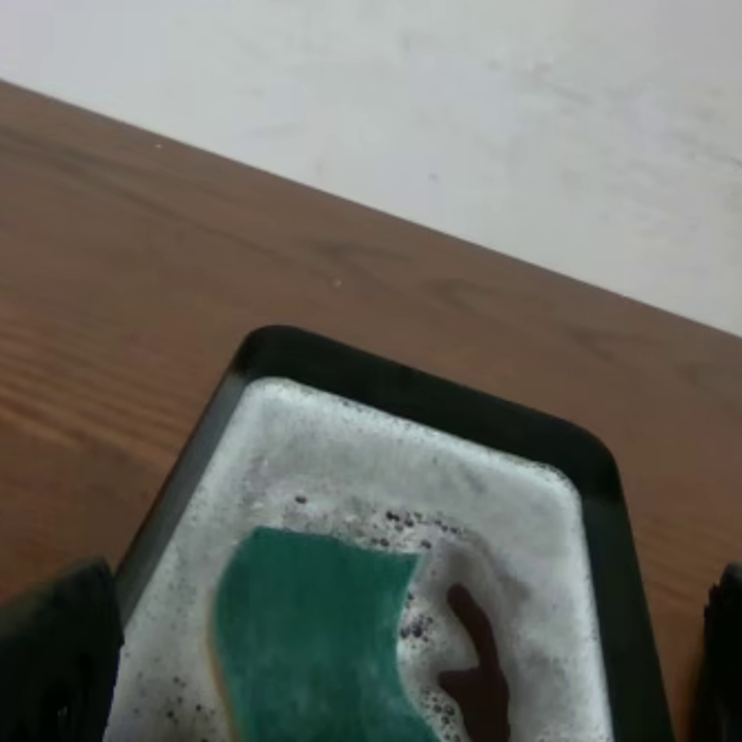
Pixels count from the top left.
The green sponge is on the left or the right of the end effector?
left
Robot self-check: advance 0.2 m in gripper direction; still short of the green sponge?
No
